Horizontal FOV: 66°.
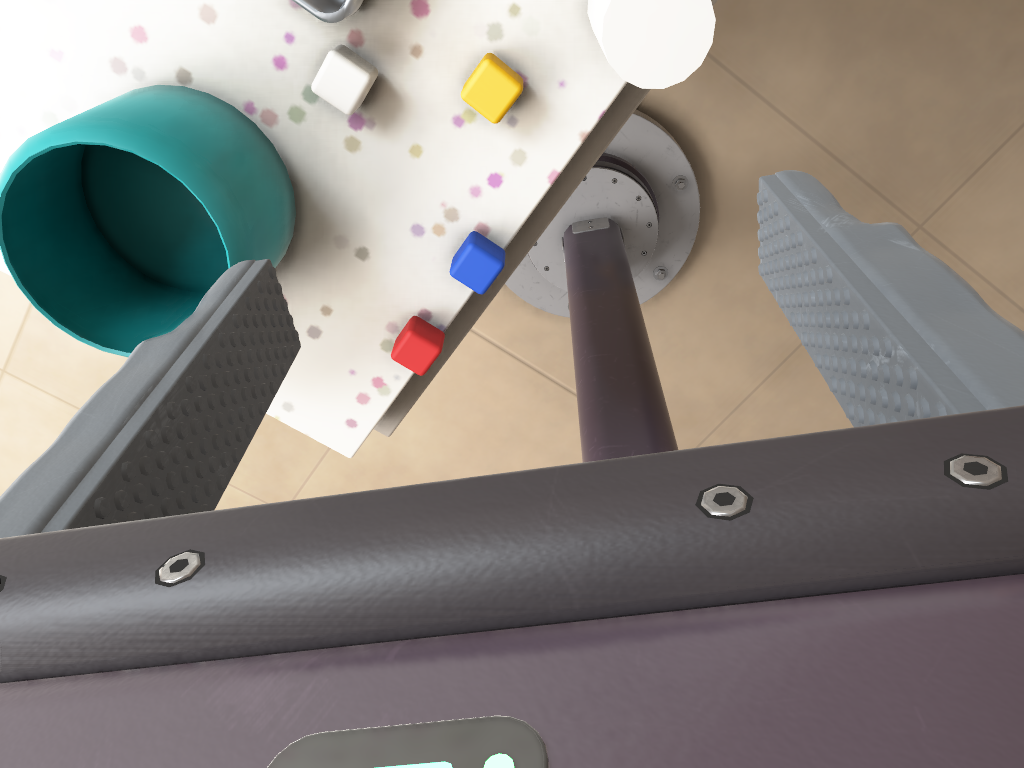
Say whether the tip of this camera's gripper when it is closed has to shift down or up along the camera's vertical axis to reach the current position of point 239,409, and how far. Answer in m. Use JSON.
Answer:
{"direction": "down", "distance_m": 0.032}

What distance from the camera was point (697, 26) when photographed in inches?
10.97

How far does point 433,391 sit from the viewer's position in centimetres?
152.5

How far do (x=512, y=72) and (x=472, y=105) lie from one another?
25mm

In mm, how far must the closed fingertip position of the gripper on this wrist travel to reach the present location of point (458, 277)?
223

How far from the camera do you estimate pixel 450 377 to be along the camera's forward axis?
1.508 m

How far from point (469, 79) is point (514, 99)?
22 mm

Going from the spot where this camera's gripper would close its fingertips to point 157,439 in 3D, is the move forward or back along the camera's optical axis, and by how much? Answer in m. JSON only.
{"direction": "back", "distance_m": 0.057}

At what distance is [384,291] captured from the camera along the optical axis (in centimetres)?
43.3

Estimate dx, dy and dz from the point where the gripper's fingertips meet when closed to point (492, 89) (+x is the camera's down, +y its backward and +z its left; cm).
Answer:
(-10.5, -17.2, 0.9)

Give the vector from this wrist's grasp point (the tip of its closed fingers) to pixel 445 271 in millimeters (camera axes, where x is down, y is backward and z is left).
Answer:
(-33, -242, 37)

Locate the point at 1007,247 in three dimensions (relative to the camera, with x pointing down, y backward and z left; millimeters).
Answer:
(-233, -1348, -845)

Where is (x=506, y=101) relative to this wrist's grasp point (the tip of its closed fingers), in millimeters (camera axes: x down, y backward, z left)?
(-101, -175, 3)

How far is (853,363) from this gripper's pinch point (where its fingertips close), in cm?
8.3

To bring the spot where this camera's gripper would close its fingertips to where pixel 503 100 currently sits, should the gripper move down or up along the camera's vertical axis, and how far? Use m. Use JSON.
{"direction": "up", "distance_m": 0.101}

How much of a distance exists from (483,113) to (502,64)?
2.4 cm

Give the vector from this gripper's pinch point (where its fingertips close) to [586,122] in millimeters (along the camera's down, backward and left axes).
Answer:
(-100, -200, -35)

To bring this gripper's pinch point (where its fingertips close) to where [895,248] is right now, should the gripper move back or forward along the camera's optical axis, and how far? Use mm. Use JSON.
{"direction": "back", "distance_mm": 55}

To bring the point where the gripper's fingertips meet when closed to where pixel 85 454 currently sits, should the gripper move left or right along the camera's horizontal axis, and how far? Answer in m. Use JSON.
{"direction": "left", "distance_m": 0.064}

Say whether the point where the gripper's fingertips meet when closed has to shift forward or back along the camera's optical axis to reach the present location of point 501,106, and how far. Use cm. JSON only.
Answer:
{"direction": "forward", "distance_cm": 17.6}
